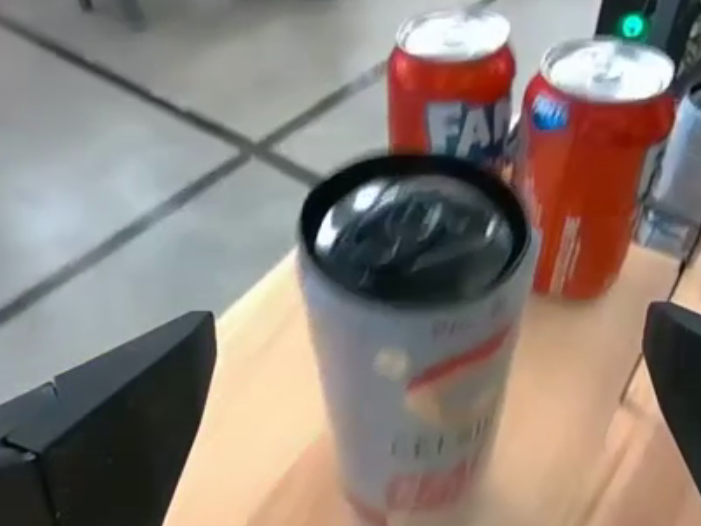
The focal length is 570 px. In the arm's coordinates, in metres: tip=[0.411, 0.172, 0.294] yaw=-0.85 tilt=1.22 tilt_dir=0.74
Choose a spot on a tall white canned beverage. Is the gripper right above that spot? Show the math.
Tall white canned beverage: pixel (415, 339)
Spot straight below the gripper: below the picture
Error right in the picture ≈ 0.000 m
Error up in the picture ≈ 0.006 m
Picture right, in the arm's axes = (cos(yaw), sin(yaw)) = (cos(-0.85), sin(-0.85)) = (0.660, -0.751)
Picture up, in the arm's axes = (-sin(yaw), cos(yaw)) = (0.751, 0.660)
Move = error right * picture right + error up * picture up = 0.000 * (0.660, -0.751) + 0.006 * (0.751, 0.660) = (0.005, 0.004) m
Target = tip + move = (0.411, 0.172) + (0.005, 0.004) = (0.416, 0.176) m
Distance to move = sqrt(0.005^2 + 0.004^2) = 0.006 m
Lined up (within 0.02 m)? 0.006 < 0.02, so yes
